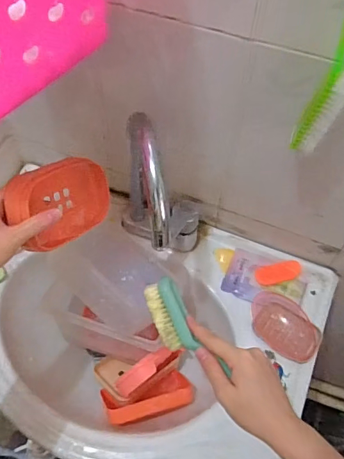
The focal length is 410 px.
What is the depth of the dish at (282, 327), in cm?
62.2
